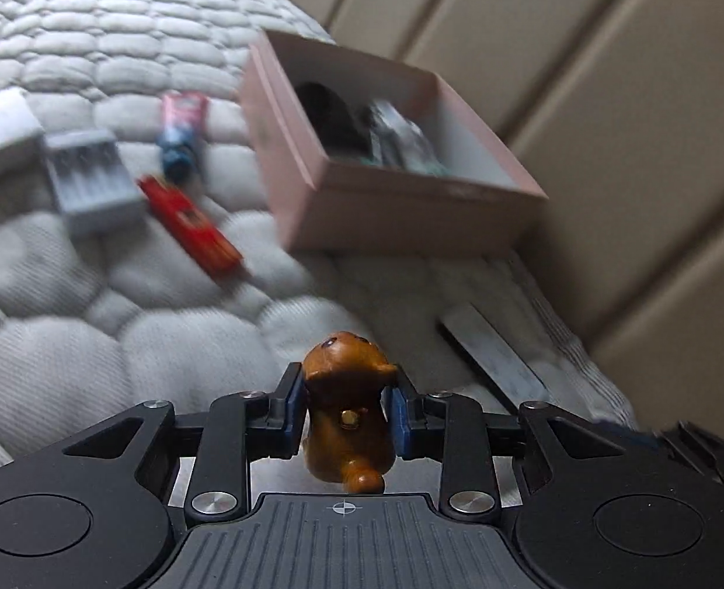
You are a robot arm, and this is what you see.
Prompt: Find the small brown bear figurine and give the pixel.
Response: (348, 413)

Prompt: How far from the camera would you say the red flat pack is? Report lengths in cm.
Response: 22.5

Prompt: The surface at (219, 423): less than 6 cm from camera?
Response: no

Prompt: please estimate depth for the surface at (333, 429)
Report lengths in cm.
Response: 12.5

